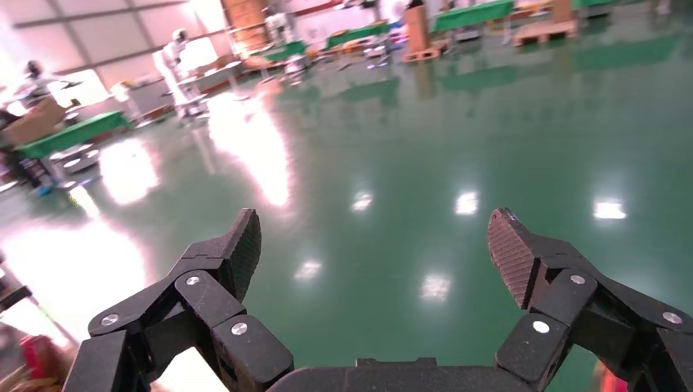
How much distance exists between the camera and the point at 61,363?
0.40 metres
